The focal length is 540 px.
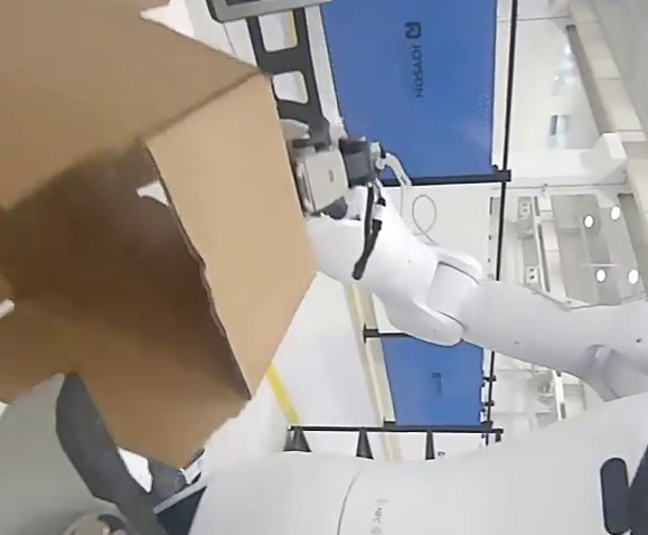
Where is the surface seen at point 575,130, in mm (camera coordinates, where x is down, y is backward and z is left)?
(-1650, -6488, -2992)

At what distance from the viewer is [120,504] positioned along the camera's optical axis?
0.09 meters

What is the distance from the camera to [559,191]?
20.449 feet

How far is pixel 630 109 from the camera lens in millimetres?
6532

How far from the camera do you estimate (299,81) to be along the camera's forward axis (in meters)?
0.37

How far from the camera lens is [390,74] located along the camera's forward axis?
3.21 metres

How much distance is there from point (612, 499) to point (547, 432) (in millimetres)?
114

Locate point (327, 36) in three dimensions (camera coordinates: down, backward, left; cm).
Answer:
(-121.2, -317.1, -3.0)

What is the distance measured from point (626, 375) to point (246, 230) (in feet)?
1.70

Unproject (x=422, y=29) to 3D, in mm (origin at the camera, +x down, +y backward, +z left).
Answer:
(-1219, -3024, -519)

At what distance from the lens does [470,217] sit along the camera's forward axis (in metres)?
3.71

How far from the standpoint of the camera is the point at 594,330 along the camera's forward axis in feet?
1.85

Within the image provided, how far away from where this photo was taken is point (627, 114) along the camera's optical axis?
6.49 m

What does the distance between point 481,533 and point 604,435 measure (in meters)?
0.14

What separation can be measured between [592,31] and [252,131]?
324.55 inches

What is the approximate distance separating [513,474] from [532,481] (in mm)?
24

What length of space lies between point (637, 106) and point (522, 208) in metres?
2.02

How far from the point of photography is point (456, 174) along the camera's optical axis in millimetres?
3512
